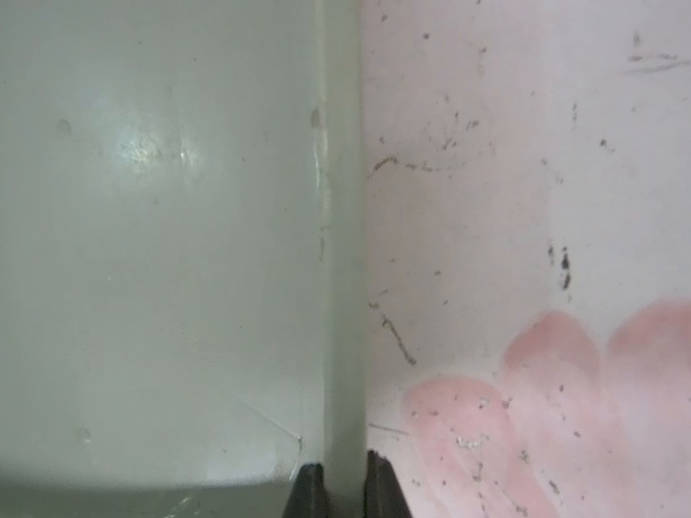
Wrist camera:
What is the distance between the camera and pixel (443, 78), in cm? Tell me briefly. 13.8 centimeters or so.
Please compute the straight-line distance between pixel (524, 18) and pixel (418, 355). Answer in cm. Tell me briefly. Straight line: 11.0 centimeters.
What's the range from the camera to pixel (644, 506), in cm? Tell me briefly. About 13.4 centimeters.
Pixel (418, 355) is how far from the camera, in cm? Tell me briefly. Somewhere near 14.5 centimeters.
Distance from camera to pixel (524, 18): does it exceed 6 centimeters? yes
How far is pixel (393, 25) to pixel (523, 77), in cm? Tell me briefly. 4.7 centimeters or so.
